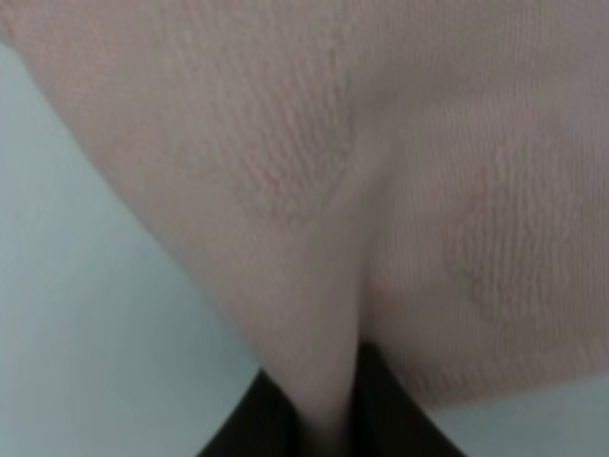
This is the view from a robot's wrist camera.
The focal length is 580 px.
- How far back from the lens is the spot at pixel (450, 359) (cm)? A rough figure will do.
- 12 cm
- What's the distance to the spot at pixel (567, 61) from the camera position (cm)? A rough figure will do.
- 11 cm
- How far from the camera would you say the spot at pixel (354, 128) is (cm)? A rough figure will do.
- 11 cm
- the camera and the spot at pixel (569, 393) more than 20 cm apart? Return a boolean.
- false
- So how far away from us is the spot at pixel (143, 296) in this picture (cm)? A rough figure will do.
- 13 cm
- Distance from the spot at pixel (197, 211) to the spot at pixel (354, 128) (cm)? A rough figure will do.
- 3 cm
